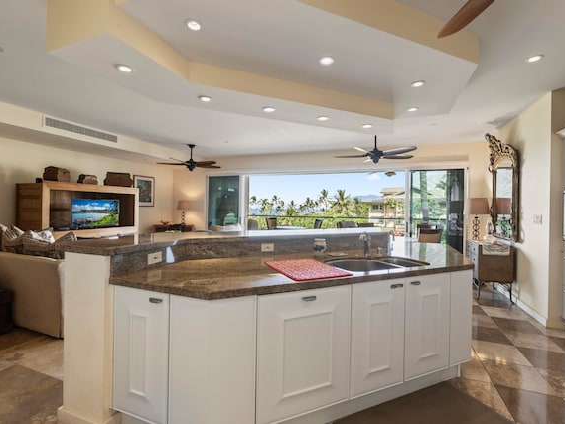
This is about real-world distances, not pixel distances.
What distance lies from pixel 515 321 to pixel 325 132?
3.60 metres

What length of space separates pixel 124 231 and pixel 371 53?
234 inches

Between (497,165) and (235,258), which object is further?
(497,165)

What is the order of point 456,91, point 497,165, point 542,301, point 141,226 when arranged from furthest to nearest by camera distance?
point 141,226 → point 497,165 → point 542,301 → point 456,91

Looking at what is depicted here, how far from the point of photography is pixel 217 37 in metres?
2.07

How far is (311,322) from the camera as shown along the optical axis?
5.47 ft

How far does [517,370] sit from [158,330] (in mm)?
2712

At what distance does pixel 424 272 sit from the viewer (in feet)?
6.55

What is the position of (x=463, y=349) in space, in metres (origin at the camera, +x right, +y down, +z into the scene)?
(1.29, 0.98, 2.21)

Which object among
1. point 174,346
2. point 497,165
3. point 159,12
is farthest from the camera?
point 497,165

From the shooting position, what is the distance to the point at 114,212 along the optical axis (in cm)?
649

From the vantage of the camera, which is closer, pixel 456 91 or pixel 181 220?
pixel 456 91

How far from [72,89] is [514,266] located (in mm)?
5863

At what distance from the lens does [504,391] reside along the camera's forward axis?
2149 mm

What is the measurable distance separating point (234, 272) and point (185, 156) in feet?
20.1

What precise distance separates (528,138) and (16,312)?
6.13 metres

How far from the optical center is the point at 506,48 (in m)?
2.39

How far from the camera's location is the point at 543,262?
11.2ft

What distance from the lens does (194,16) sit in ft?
6.06

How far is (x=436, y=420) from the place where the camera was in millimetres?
1840

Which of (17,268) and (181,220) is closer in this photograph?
(17,268)

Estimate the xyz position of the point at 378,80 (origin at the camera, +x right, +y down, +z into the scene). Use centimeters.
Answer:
(83, -114, 267)

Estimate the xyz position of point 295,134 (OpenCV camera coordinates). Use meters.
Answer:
(0.22, -1.32, 5.28)
